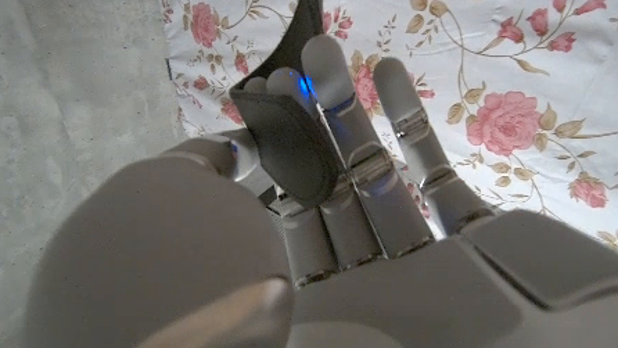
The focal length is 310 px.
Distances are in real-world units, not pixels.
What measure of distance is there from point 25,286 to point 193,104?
612 mm

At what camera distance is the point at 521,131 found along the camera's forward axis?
37.8 cm

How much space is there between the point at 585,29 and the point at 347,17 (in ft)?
0.957

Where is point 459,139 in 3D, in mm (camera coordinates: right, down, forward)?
(216, -45, 429)

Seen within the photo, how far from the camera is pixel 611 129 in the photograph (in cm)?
32.6

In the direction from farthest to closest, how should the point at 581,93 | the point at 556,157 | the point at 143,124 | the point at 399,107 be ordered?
the point at 143,124 → the point at 556,157 → the point at 581,93 → the point at 399,107

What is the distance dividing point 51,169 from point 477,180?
3.071 ft

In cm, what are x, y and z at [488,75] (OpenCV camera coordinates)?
(22.9, -11.4, 38.1)

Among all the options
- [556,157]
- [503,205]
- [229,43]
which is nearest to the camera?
[556,157]

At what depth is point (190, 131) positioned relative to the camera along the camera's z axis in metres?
0.867

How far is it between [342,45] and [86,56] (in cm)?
63.5

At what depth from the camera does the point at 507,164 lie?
40.2 centimetres

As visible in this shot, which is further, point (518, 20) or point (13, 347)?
point (13, 347)

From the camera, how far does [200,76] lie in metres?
0.741

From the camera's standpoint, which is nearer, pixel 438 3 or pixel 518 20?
pixel 518 20

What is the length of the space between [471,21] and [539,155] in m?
0.178

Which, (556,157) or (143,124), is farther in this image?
(143,124)

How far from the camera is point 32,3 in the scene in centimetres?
65.6

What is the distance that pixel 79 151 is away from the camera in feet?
2.719

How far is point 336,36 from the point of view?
0.493 meters

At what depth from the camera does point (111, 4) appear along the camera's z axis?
0.769m

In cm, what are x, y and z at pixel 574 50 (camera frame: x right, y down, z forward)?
(29.2, -12.4, 32.4)

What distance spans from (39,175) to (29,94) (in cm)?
17.8
